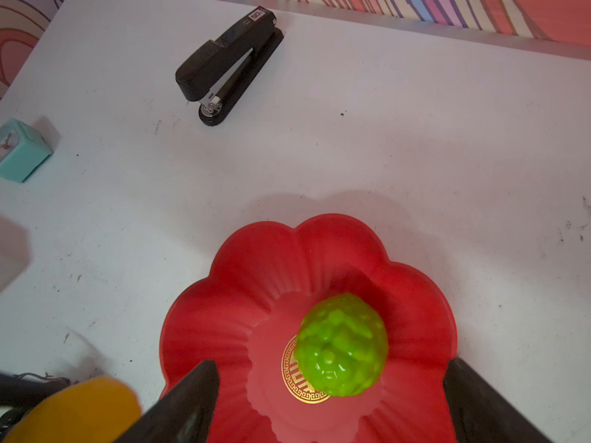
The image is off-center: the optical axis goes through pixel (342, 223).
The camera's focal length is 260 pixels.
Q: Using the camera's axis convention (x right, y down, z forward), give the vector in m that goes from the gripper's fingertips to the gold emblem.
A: [-0.035, 0.087, 0.151]
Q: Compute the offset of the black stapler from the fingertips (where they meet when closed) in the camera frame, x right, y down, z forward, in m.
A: [-0.133, -0.216, 0.201]
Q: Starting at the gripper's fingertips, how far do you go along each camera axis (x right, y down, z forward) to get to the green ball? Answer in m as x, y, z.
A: [0.008, 0.030, 0.086]
